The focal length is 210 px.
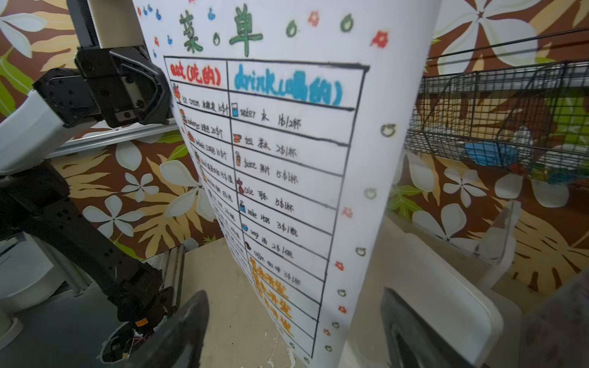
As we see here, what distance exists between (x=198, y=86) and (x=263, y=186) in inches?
2.99

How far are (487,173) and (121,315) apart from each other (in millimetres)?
852

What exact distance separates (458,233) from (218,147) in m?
0.675

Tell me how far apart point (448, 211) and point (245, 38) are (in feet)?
2.211

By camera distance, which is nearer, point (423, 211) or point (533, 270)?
point (533, 270)

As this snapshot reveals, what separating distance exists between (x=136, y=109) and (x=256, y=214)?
0.597ft

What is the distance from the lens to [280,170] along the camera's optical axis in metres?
0.110

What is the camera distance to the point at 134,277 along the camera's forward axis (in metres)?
0.450

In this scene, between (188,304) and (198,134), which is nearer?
(188,304)

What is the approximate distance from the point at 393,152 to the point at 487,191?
0.578 metres

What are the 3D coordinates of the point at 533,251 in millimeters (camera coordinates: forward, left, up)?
(429, -500, -131)

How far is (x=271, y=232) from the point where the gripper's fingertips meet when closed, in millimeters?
48

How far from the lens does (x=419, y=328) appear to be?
2.77 inches

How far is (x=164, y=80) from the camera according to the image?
0.170 m

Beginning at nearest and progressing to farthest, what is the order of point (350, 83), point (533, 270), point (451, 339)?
1. point (350, 83)
2. point (451, 339)
3. point (533, 270)

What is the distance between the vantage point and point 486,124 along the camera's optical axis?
0.436 meters

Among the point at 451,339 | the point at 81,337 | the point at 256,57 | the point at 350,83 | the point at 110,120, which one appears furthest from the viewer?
the point at 81,337

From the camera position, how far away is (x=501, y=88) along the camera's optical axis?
14.62 inches

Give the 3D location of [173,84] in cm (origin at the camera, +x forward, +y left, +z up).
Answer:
(16.2, 9.4, 7.3)

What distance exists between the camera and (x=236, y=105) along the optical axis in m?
0.114

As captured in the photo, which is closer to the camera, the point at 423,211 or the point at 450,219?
the point at 450,219

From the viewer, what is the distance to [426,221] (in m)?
0.650

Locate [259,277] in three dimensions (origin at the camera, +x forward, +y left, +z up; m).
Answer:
(0.175, 0.029, -0.075)

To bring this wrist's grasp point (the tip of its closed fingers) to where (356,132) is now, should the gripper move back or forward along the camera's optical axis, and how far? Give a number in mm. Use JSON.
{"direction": "back", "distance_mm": 20}

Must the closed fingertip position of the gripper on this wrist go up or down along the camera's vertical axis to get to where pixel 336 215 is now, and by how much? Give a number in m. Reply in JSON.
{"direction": "up", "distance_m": 0.037}

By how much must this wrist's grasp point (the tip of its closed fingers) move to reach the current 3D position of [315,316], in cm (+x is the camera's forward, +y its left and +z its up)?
(4.4, -1.4, -3.3)

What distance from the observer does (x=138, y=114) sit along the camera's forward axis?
0.215m
